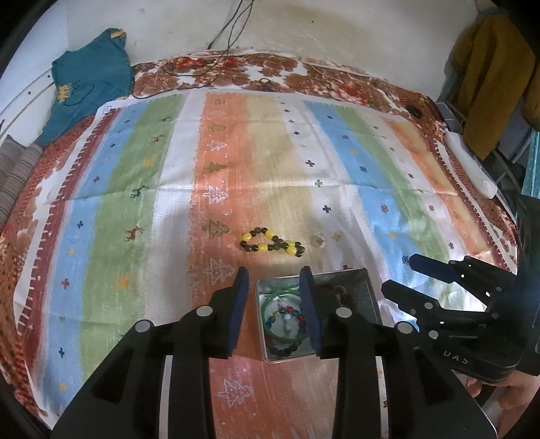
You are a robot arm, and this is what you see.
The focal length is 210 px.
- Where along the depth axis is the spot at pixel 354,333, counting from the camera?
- about 65 mm
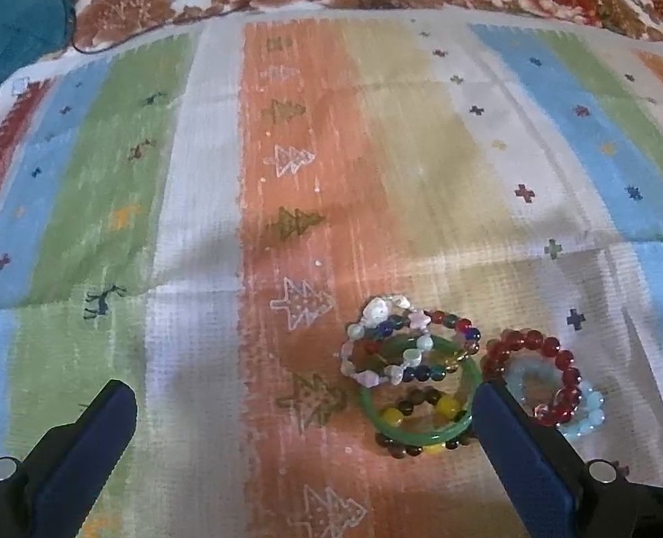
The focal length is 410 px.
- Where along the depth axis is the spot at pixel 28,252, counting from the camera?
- about 291 mm
